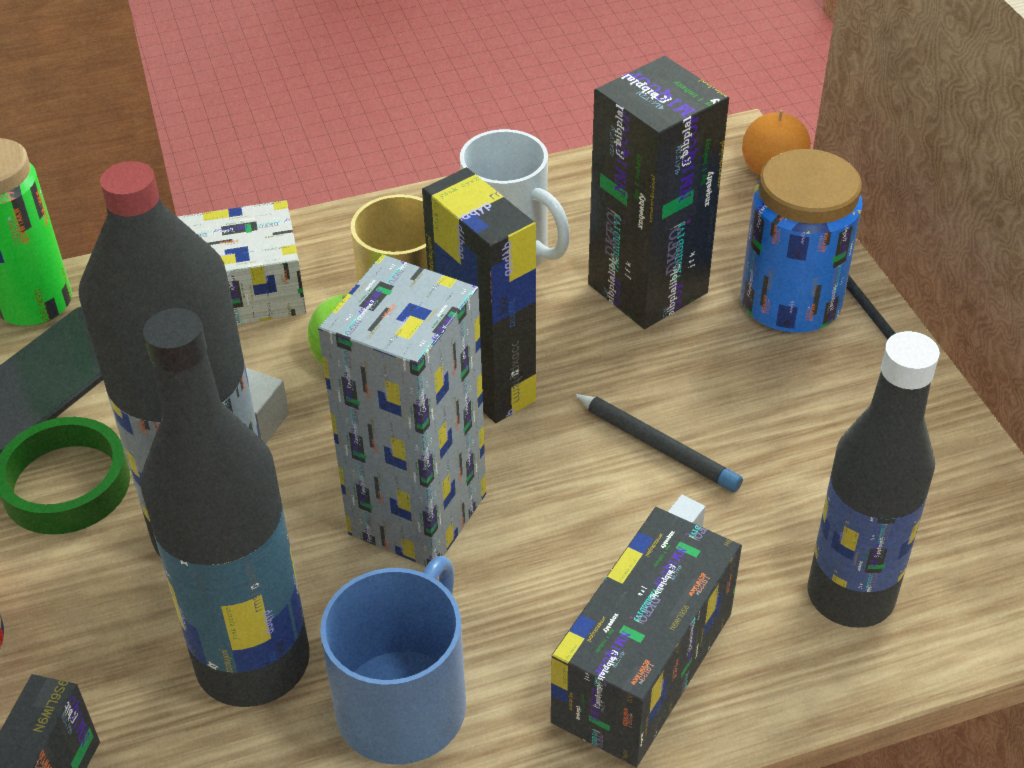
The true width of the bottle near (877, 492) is 2.3 inches.
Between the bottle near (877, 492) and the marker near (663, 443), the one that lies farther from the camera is the marker.
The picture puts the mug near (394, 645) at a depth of 38.7 inches.
